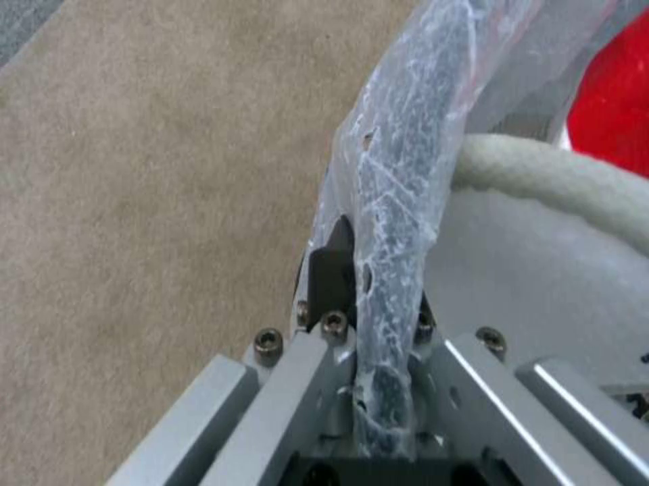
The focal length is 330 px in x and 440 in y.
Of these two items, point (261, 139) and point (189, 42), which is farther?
point (189, 42)

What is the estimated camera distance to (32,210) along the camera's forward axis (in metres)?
0.43

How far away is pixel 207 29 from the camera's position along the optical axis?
0.54m

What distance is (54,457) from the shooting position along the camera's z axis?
1.133 feet

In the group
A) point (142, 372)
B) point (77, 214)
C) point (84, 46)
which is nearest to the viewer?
point (142, 372)

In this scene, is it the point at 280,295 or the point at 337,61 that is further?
the point at 337,61

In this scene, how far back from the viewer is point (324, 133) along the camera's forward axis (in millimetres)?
500

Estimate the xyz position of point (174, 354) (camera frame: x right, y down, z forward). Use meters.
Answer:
(-0.177, 0.098, 0.387)

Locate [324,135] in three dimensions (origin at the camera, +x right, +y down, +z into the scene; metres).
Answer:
(0.001, -0.125, 0.500)

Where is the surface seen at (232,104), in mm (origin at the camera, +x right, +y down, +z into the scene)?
(-141, -162, 503)

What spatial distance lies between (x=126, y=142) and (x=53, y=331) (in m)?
0.21

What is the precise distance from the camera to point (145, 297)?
405 mm

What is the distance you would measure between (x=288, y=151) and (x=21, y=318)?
0.36m

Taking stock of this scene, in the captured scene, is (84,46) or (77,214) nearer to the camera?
(77,214)

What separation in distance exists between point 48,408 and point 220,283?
20.8 cm

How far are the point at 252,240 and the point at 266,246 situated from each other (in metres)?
0.02

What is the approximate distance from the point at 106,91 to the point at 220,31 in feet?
0.62

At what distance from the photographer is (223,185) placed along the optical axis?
46.1 cm

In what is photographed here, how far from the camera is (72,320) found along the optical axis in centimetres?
39.0

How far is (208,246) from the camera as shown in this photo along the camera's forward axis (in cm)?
43.2

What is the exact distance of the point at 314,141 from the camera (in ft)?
1.62

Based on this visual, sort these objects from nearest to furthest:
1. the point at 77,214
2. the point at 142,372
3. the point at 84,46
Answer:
the point at 142,372 < the point at 77,214 < the point at 84,46

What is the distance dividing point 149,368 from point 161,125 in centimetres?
26.5
